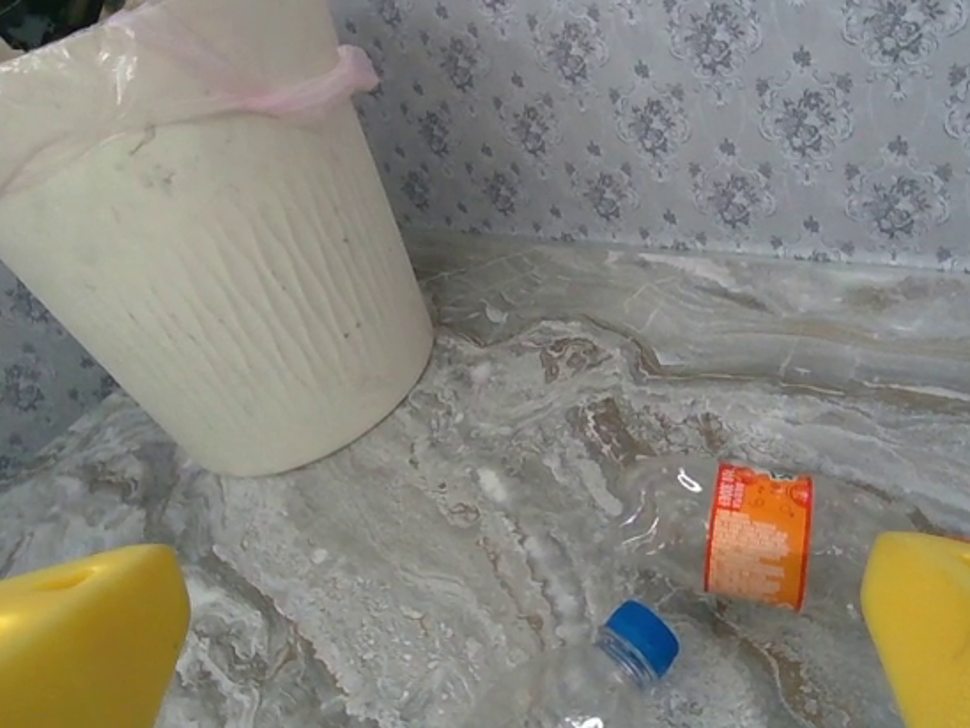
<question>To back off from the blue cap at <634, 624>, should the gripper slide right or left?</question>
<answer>left</answer>
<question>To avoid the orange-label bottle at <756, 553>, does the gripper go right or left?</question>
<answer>left</answer>
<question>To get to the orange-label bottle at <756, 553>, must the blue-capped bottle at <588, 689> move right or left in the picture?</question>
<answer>right</answer>
